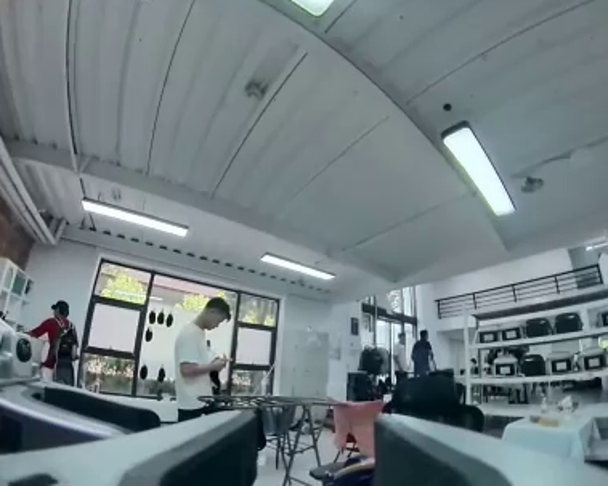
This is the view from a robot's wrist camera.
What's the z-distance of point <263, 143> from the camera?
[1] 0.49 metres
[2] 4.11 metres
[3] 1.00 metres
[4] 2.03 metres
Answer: 4
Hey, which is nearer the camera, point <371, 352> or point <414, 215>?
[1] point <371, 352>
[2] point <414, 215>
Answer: 2
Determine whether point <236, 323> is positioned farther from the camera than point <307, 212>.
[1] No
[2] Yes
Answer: 2
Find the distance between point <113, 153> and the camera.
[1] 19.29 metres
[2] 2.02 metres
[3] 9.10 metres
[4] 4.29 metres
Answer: 2
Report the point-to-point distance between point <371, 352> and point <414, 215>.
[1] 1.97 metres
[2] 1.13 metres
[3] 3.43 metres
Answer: 3
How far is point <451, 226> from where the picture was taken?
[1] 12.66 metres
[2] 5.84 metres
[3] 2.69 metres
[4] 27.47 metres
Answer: 3
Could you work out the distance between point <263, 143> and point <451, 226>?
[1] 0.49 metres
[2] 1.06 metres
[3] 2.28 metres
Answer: 3
